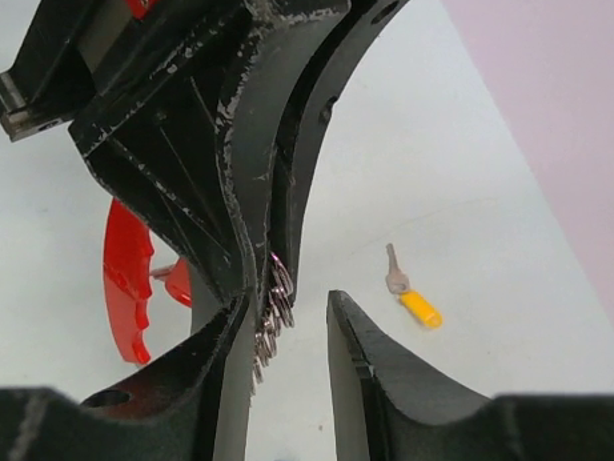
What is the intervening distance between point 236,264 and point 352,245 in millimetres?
343

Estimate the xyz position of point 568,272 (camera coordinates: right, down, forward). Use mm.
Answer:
(326, 53, 655)

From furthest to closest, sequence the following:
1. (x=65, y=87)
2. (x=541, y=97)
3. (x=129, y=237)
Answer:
(x=541, y=97)
(x=129, y=237)
(x=65, y=87)

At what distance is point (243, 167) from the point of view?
12.8 cm

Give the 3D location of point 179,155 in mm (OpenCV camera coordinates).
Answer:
(-37, -22, 149)

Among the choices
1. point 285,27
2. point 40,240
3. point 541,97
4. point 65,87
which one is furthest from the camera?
point 541,97

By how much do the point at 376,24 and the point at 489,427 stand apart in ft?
0.347

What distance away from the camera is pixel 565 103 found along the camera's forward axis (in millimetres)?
656

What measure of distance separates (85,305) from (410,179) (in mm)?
365

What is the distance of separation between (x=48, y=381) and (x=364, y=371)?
11.92 inches

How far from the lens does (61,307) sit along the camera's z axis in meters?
0.346

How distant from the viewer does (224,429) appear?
3.48 inches

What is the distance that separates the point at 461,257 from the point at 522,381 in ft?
0.464

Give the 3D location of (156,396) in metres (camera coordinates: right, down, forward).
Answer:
(-0.022, 0.024, 0.076)

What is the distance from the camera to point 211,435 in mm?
76

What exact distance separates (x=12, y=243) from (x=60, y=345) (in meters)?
0.078

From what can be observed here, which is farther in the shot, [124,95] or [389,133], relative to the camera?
[389,133]

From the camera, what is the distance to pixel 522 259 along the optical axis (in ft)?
2.033

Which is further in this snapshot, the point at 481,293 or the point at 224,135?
the point at 481,293

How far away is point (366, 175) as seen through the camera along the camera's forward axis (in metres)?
0.546

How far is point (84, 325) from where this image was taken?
0.349m

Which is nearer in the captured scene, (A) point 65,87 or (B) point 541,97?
(A) point 65,87

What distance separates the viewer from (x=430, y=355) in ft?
1.610
